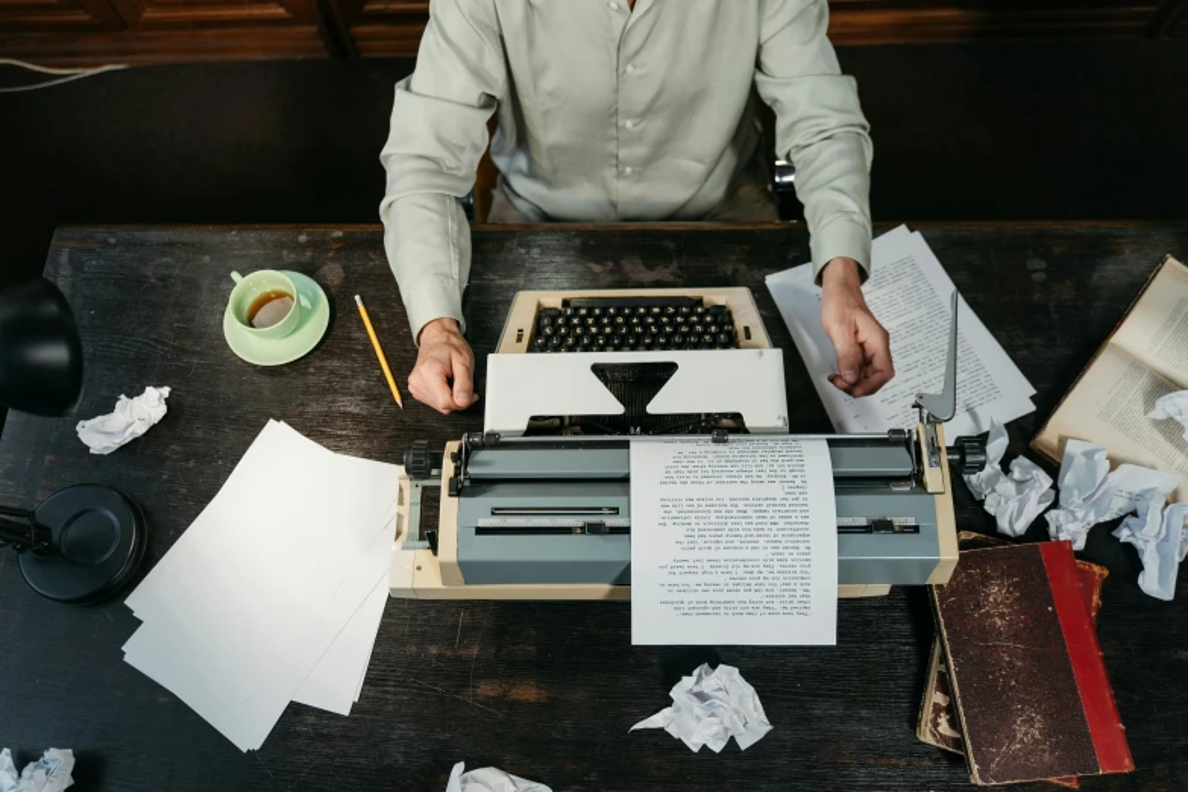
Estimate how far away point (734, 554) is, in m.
0.979
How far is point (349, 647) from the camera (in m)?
1.201
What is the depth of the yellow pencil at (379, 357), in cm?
141.7
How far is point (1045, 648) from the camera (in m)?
1.127
